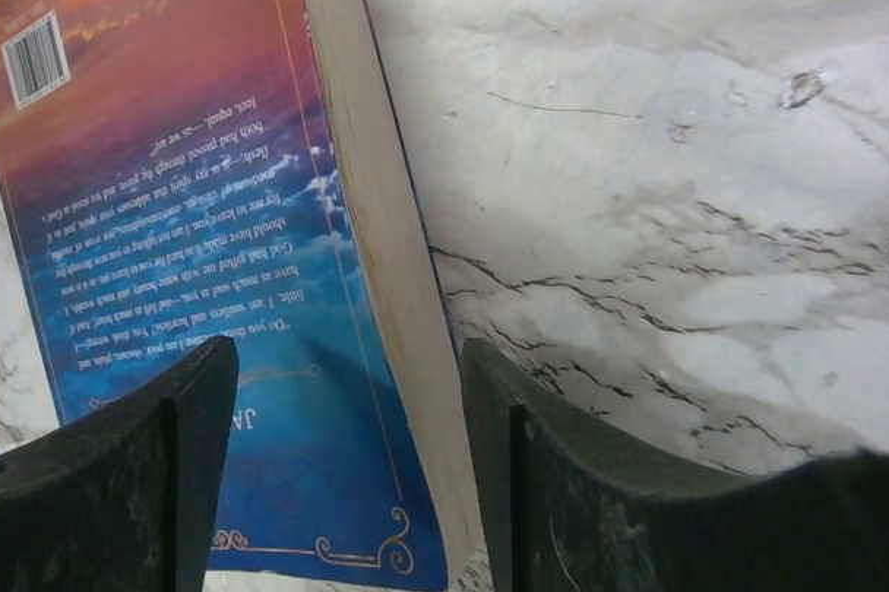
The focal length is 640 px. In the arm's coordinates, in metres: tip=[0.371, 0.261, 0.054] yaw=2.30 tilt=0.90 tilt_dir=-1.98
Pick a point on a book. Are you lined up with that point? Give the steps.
Book: pixel (182, 97)
Where the gripper would land if it went straight down: (355, 344)
Offset right in the image ≈ -0.055 m
Offset up in the image ≈ 0.064 m
Image right, in the arm's axes = (cos(yaw), sin(yaw)) = (cos(2.30), sin(2.30)) = (-0.666, 0.746)
Image up, in the arm's axes = (-sin(yaw), cos(yaw)) = (-0.746, -0.666)
Move = offset right · image right + offset up · image up = -0.055 · (-0.666, 0.746) + 0.064 · (-0.746, -0.666) = (-0.011, -0.084) m
Target = tip + move = (0.371, 0.261) + (-0.011, -0.084) = (0.360, 0.177) m
Distance to move = √((-0.011)² + (-0.084)²) = 0.085 m
Lined up (within 0.02 m)? 0.085 ≥ 0.02, so no
